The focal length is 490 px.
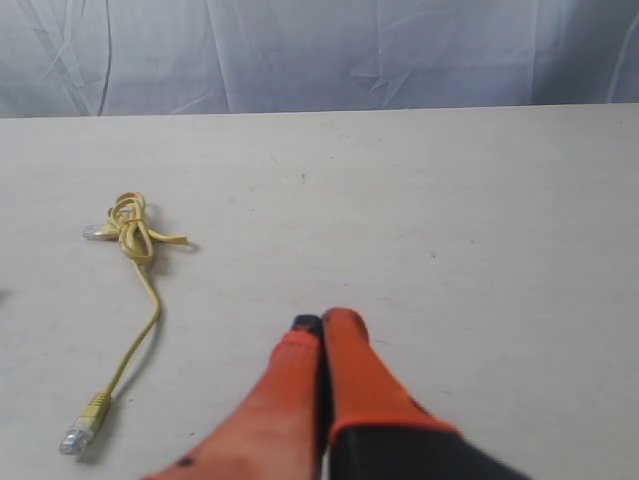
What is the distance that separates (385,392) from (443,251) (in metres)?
0.348

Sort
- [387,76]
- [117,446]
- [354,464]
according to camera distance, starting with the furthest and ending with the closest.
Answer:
[387,76], [117,446], [354,464]

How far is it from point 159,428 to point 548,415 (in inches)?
9.04

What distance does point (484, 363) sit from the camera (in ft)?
1.055

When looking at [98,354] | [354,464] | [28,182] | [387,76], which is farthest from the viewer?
[387,76]

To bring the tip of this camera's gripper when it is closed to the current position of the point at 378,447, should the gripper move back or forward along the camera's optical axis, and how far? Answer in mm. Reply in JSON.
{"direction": "back", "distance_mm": 55}

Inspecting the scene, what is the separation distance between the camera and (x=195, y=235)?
0.458 metres

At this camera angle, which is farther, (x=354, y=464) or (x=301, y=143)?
(x=301, y=143)

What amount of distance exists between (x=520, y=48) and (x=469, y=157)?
0.277m

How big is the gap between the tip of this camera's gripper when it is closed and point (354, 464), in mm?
59

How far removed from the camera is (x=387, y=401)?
7.8cm

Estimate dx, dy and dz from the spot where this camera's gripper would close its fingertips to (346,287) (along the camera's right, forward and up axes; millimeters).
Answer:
(21, 267, -20)

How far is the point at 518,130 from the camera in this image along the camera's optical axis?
1.942ft

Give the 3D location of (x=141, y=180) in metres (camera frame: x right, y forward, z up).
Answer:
(-0.197, 0.550, 0.044)

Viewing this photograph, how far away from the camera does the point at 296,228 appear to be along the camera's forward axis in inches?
18.00

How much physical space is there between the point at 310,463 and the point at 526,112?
25.65 inches

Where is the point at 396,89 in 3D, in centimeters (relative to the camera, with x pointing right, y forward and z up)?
(12.3, 77.3, 20.4)

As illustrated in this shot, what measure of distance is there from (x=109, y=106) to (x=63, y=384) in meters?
0.648

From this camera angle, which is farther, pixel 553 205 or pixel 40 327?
pixel 553 205

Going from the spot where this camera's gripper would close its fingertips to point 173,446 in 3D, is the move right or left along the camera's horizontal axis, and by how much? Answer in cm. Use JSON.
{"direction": "left", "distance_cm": 8.5}

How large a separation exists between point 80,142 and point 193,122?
14.4 cm

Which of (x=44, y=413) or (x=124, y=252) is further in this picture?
(x=124, y=252)

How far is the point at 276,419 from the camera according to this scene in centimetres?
7.4

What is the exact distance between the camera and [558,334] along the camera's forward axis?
13.26 inches

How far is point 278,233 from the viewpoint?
0.452 meters

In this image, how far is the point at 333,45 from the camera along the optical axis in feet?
2.453

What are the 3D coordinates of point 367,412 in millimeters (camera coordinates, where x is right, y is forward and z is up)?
(8, 75, -29)
